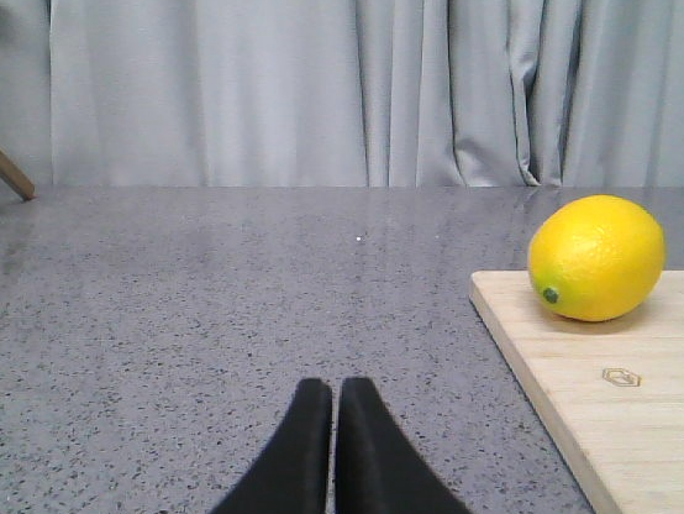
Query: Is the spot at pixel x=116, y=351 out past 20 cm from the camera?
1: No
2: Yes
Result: 2
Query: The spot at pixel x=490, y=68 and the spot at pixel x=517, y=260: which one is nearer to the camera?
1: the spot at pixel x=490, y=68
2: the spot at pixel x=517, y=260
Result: 2
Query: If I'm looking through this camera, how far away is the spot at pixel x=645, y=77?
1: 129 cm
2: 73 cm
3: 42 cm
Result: 2
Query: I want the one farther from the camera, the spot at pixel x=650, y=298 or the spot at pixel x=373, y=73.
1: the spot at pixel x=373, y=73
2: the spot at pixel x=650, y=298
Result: 1
